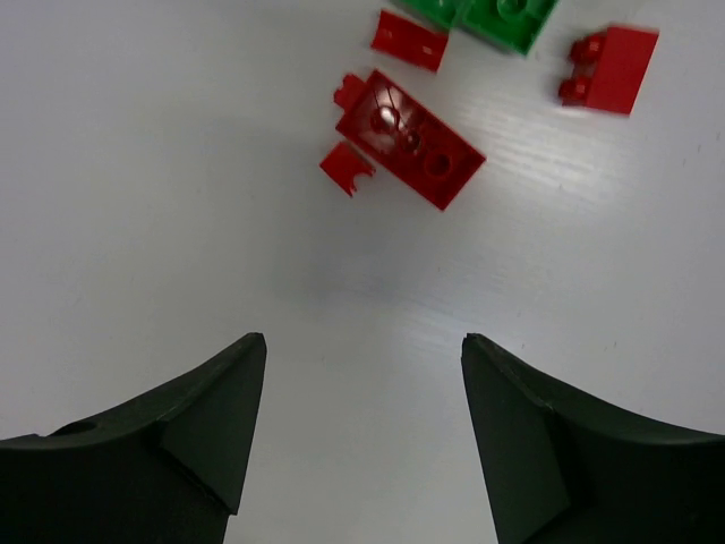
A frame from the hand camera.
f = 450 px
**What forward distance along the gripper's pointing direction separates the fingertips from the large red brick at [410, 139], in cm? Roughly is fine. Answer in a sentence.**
The axial distance from the jaws to the large red brick at [410, 139] is 10 cm.

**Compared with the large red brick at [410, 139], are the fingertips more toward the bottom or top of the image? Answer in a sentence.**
The fingertips are closer to the bottom edge than the large red brick at [410, 139].

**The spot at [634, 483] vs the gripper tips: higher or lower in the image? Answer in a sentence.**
The spot at [634, 483] is lower in the image.

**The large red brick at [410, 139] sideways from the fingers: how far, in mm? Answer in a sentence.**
I need to move sideways to line up with the large red brick at [410, 139], and the move is 22 mm right.

